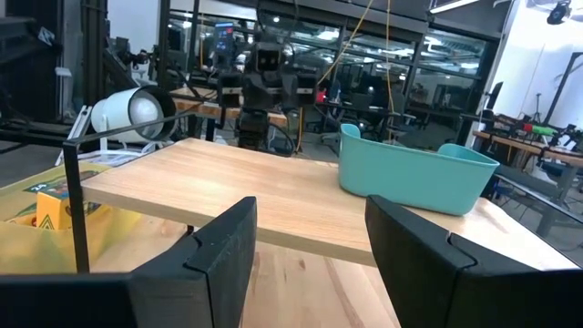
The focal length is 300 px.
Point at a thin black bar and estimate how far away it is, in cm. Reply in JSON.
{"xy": [71, 144], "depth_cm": 22.2}
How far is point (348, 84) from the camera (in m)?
4.425
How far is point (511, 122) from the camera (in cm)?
319.2
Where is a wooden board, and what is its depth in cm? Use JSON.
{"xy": [183, 183], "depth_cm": 26.8}
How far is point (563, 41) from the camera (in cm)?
333.3
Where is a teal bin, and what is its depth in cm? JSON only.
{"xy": [434, 181], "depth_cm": 29.2}
